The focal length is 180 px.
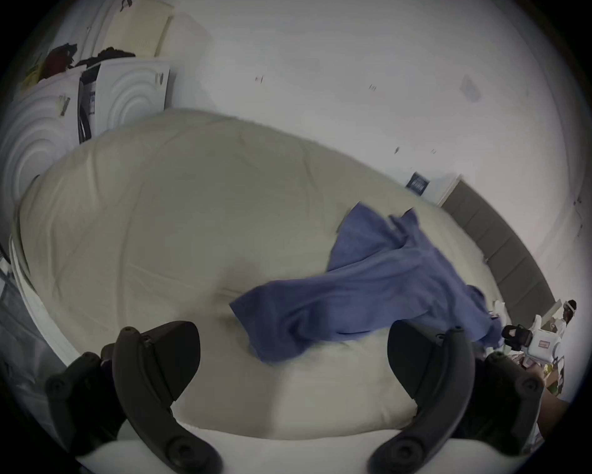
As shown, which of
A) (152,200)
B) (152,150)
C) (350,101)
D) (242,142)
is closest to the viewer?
(152,200)

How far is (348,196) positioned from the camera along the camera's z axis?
19.66 inches

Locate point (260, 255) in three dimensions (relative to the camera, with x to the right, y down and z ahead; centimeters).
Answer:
(-5.1, 2.7, 25.3)

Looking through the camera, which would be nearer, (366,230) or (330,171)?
(366,230)

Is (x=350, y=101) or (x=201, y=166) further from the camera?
(x=350, y=101)

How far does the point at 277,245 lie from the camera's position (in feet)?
0.906

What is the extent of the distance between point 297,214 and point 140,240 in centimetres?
28.0

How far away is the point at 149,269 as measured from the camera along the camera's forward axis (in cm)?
17.4

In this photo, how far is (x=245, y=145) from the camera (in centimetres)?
53.1

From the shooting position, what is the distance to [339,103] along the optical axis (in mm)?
846

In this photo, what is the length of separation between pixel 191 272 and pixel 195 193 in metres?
0.168

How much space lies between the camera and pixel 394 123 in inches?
34.36

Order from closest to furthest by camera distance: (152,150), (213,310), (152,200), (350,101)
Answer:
(213,310) → (152,200) → (152,150) → (350,101)

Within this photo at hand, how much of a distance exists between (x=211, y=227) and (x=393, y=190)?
0.832m

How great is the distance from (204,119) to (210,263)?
2.673ft

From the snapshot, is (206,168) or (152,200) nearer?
(152,200)

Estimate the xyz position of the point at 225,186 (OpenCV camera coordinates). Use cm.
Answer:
(-14.5, -10.4, 33.7)

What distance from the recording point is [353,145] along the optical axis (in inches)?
39.69

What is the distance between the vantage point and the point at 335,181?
21.53 inches

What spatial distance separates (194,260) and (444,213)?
145.0 centimetres

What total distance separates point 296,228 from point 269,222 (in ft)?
0.159

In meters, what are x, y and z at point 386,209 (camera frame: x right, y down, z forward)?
(0.303, -0.090, 0.540)

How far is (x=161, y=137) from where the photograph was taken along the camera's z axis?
0.413m
